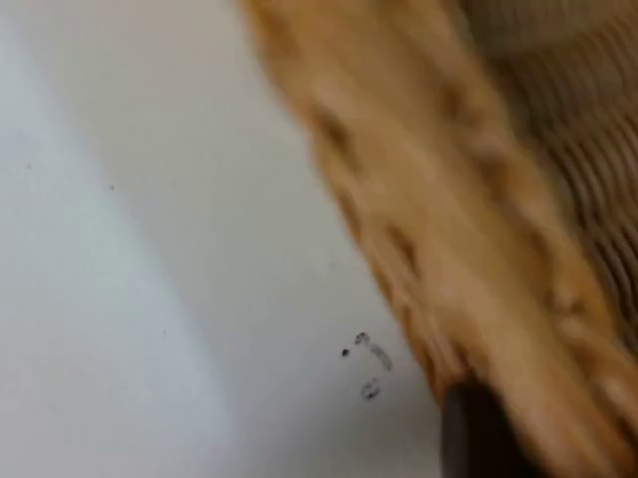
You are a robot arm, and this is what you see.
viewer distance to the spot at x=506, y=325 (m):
0.10
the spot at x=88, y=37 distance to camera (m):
0.12
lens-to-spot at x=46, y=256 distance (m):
0.11
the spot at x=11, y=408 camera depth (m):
0.11
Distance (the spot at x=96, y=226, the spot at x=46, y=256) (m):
0.01
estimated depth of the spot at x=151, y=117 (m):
0.13
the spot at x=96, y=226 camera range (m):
0.12
